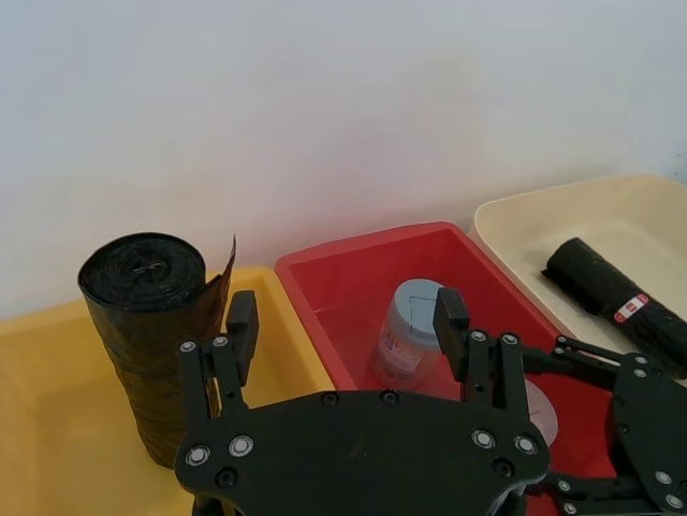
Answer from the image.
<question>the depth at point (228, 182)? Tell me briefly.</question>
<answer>That's 12.2 inches.</answer>
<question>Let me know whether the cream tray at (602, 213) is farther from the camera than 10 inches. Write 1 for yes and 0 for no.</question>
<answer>1</answer>
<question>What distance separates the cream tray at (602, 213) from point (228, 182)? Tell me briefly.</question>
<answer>Around 20.7 inches.</answer>
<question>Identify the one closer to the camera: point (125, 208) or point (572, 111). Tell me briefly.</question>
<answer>point (125, 208)</answer>
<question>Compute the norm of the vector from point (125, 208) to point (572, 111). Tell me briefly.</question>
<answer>Approximately 17.8 inches.</answer>
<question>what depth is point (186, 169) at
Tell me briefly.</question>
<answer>Approximately 11.3 inches.</answer>
